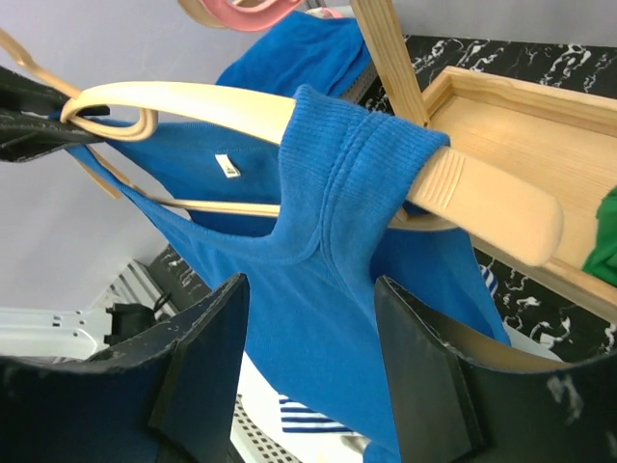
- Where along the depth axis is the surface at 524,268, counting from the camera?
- 17.5 inches
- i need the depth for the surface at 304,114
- 5.0 inches
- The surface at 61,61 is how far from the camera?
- 24.8 inches
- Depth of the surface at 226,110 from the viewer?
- 5.6 inches
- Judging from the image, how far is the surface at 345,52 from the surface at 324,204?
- 24.7 inches
